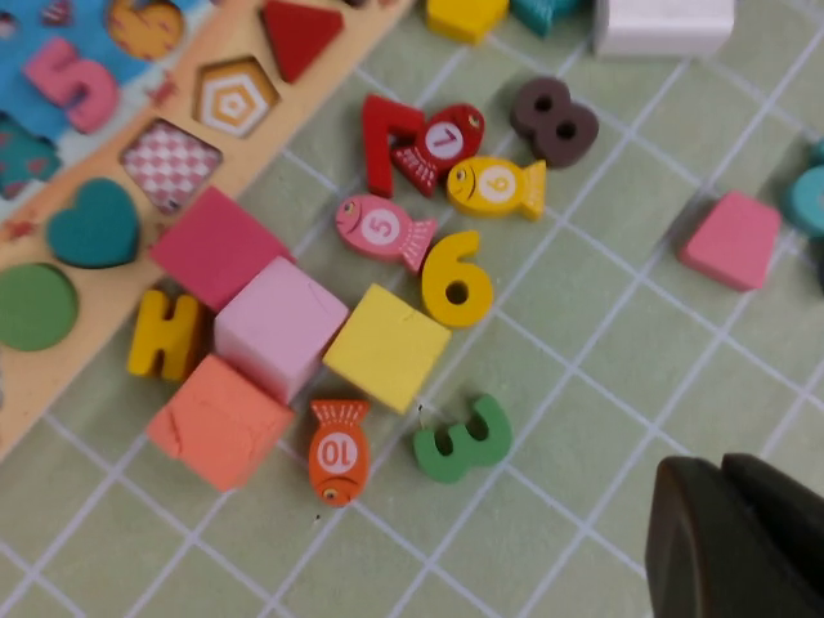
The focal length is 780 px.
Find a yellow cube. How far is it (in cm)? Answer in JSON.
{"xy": [388, 349], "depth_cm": 28.6}
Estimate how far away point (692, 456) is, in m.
0.310
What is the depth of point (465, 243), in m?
0.311
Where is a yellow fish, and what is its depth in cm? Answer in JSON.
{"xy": [496, 187], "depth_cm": 31.9}
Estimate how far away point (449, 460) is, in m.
0.298
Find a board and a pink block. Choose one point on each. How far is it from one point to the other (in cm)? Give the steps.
Board: at (130, 62), depth ≈ 33.4 cm
Pink block: at (733, 237), depth ≈ 32.0 cm
Offset across the image ≈ 26.0 cm
Depth offset = 33.4 - 32.0 = 1.4 cm
Straight-line distance = √(offset across the image² + depth offset²) = √(26.0² + 1.4²) = 26.0 cm
